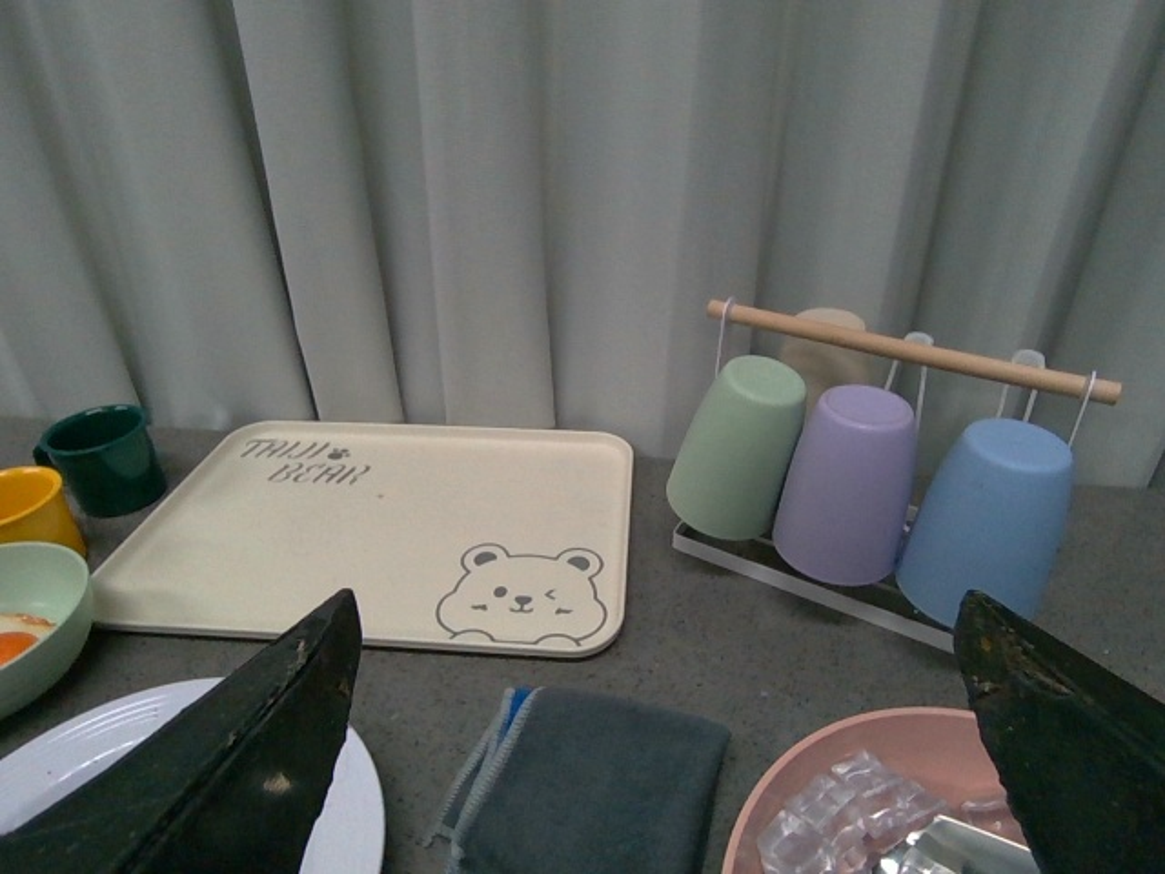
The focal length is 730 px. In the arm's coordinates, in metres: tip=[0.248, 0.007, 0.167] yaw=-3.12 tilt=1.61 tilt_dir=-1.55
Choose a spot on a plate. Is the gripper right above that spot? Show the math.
Plate: at (70, 754)
Spot straight below the gripper: below the image
Offset right in the image: about -0.294 m
Offset up in the image: about 0.188 m
Image right, in the arm's axes = (cos(yaw), sin(yaw)) = (cos(-3.12), sin(-3.12)) = (-1.000, -0.022)
Image up, in the arm's axes = (-sin(yaw), cos(yaw)) = (0.022, -1.000)
Move = offset right * image right + offset up * image up = -0.294 * (-1.000, -0.022) + 0.188 * (0.022, -1.000) = (0.298, -0.182) m
Target = tip + move = (0.248, 0.007) + (0.298, -0.182) = (0.546, -0.175) m
Length of the move = sqrt(0.298^2 + (-0.182)^2) = 0.349 m
Lined up (within 0.02 m)? 0.349 >= 0.02, so no
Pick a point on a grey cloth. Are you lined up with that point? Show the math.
Grey cloth: at (579, 782)
Spot straight below the gripper: below the image
Offset right in the image: about -0.017 m
Offset up in the image: about 0.168 m
Image right, in the arm's axes = (cos(yaw), sin(yaw)) = (cos(-3.12), sin(-3.12)) = (-1.000, -0.022)
Image up, in the arm's axes = (-sin(yaw), cos(yaw)) = (0.022, -1.000)
Move = offset right * image right + offset up * image up = -0.017 * (-1.000, -0.022) + 0.168 * (0.022, -1.000) = (0.021, -0.168) m
Target = tip + move = (0.248, 0.007) + (0.021, -0.168) = (0.269, -0.161) m
Length of the move = sqrt(0.021^2 + (-0.168)^2) = 0.169 m
Lined up (within 0.02 m)? 0.169 >= 0.02, so no
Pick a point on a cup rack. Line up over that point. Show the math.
Cup rack: at (880, 605)
Spot straight below the gripper: below the image
Offset right in the image: about 0.182 m
Offset up in the image: about 0.299 m
Image right, in the arm's axes = (cos(yaw), sin(yaw)) = (cos(-3.12), sin(-3.12)) = (-1.000, -0.022)
Image up, in the arm's axes = (-sin(yaw), cos(yaw)) = (0.022, -1.000)
Move = offset right * image right + offset up * image up = 0.182 * (-1.000, -0.022) + 0.299 * (0.022, -1.000) = (-0.175, -0.303) m
Target = tip + move = (0.248, 0.007) + (-0.175, -0.303) = (0.073, -0.296) m
Length of the move = sqrt((-0.175)^2 + (-0.303)^2) = 0.350 m
Lined up before moving (within 0.02 m)? 0.350 >= 0.02, so no
